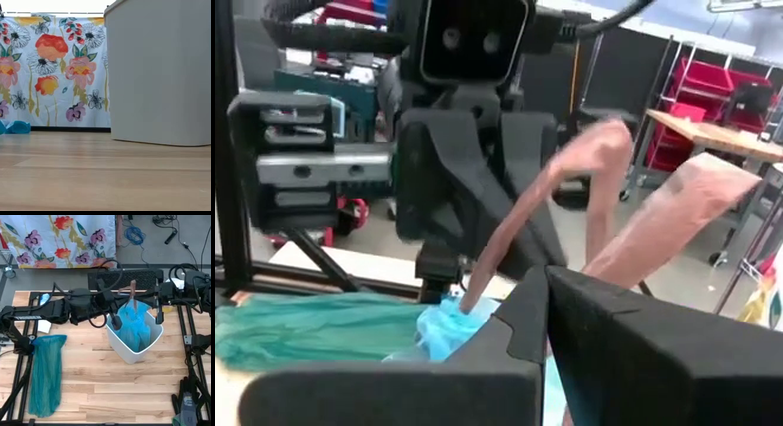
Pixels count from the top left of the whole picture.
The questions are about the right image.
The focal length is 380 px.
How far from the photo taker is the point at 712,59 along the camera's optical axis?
165.43 inches

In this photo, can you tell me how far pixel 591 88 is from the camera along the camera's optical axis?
14.895 feet

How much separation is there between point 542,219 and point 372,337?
0.56m

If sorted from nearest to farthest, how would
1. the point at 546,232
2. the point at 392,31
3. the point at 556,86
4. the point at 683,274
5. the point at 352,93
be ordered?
1. the point at 546,232
2. the point at 392,31
3. the point at 352,93
4. the point at 683,274
5. the point at 556,86

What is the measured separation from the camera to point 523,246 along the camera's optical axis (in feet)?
0.42

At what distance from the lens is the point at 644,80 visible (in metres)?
4.48

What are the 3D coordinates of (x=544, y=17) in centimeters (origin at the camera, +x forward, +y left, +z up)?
(17.6, -2.1, 9.1)

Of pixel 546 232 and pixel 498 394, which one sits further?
pixel 546 232

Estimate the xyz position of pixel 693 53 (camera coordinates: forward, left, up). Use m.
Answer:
(4.225, -2.191, 1.790)

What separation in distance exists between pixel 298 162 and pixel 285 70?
2693 millimetres

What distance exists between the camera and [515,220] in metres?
0.13

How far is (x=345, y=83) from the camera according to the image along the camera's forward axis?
2.30 metres

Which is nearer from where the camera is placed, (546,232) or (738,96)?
(546,232)

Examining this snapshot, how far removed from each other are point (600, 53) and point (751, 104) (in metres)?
1.68

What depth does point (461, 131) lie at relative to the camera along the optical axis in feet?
0.50

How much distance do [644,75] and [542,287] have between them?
16.292 ft

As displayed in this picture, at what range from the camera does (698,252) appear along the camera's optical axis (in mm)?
3321
